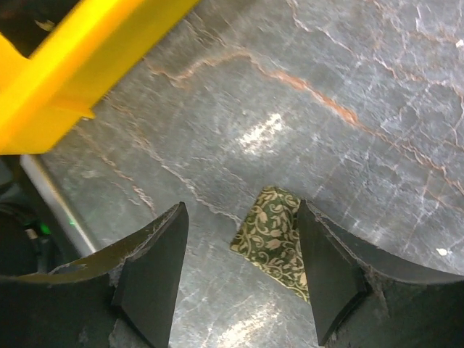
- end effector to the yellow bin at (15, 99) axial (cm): 2.7
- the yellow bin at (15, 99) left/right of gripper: left
